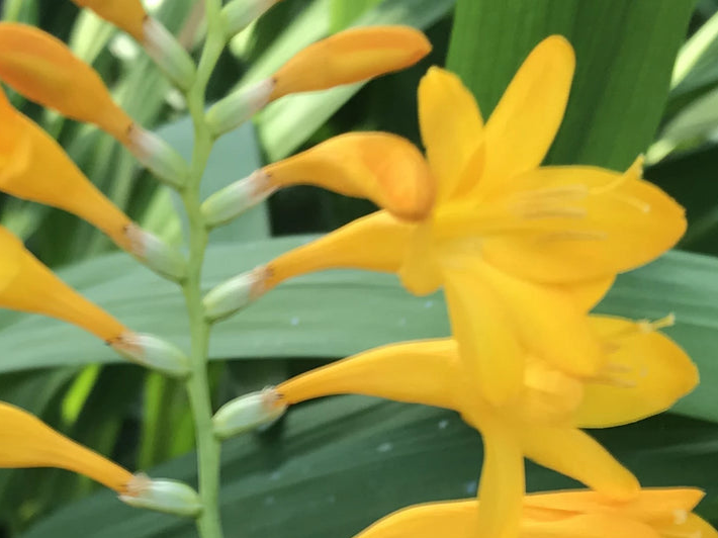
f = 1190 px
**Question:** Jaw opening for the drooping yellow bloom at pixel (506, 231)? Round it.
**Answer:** 0.03 m.

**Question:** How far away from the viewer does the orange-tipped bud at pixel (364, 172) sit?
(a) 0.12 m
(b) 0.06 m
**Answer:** (a)

